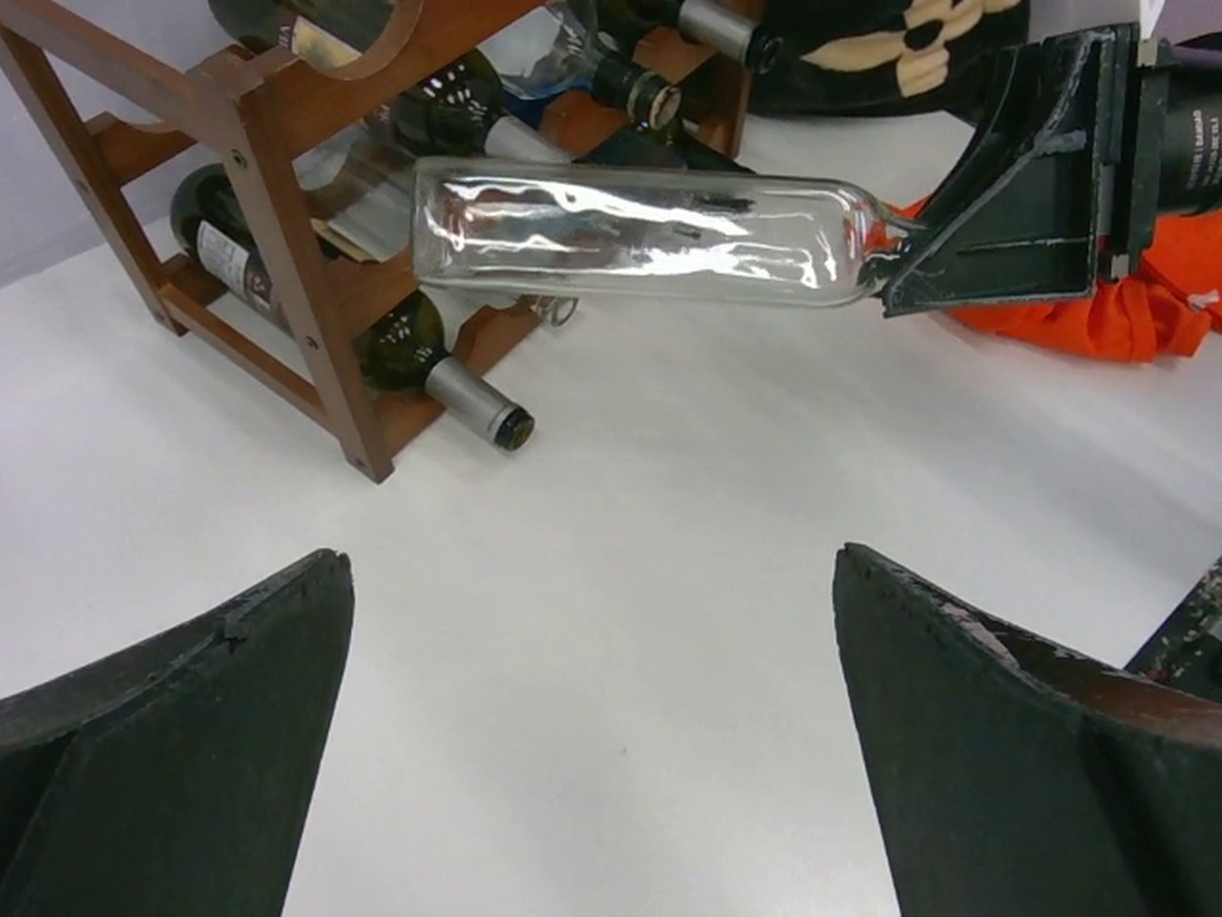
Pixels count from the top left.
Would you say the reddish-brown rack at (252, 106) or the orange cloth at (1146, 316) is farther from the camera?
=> orange cloth
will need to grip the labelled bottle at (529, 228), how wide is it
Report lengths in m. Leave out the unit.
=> 0.054
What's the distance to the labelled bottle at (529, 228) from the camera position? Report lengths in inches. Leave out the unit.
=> 13.8
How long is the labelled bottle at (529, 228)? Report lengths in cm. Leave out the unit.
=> 20.9
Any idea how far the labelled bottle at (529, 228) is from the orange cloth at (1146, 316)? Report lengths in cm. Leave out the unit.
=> 48.1
